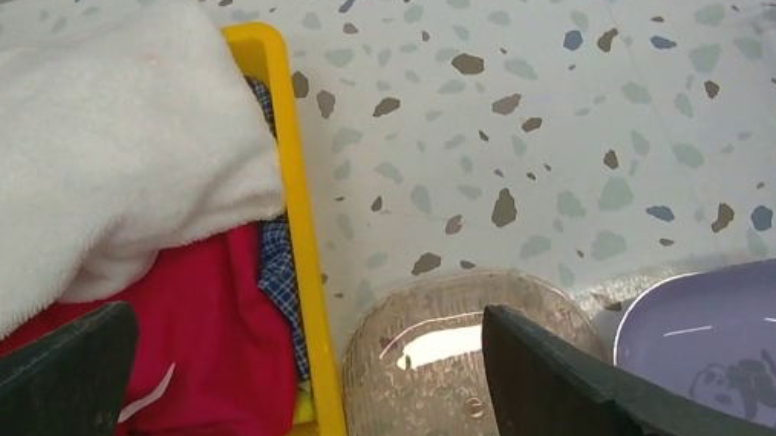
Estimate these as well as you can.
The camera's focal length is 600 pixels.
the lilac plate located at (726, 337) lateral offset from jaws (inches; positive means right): 8.7
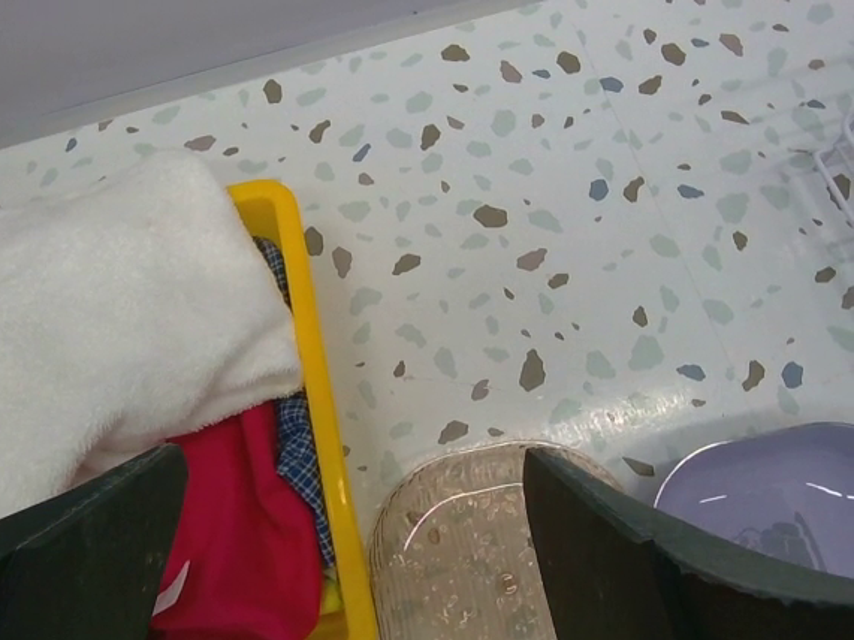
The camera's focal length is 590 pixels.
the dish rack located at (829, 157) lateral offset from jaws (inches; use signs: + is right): 11.6
